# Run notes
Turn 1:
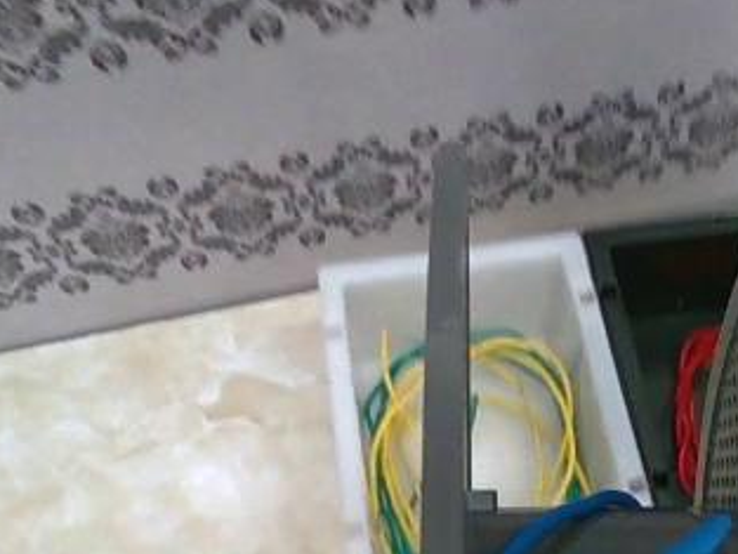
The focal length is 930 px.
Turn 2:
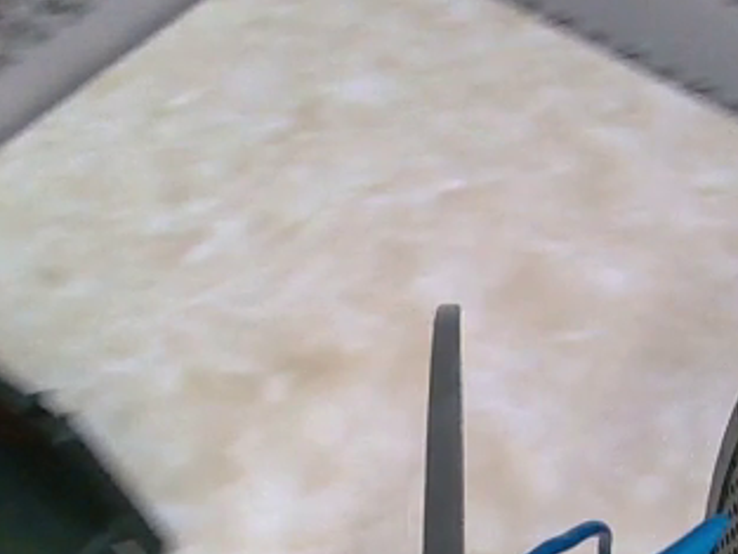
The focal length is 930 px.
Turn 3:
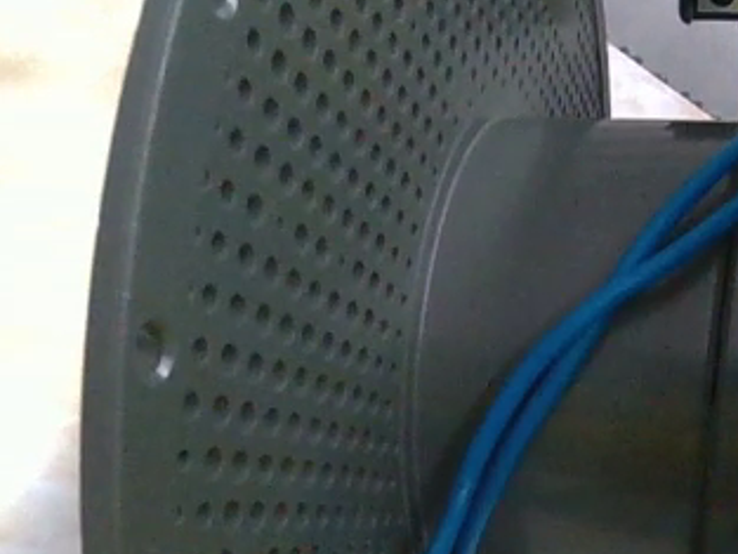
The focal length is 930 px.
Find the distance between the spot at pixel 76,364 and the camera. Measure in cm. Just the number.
36.9
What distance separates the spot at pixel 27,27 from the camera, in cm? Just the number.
46.3
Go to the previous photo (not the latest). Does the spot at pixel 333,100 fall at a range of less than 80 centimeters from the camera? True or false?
True
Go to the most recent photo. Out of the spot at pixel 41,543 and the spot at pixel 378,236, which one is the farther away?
spot at pixel 41,543
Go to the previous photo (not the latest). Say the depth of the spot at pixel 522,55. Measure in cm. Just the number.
64.3
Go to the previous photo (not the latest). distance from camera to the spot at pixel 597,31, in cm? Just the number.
71.6
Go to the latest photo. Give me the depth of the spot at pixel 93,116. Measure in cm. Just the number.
44.5
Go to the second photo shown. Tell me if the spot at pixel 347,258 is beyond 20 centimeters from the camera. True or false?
True
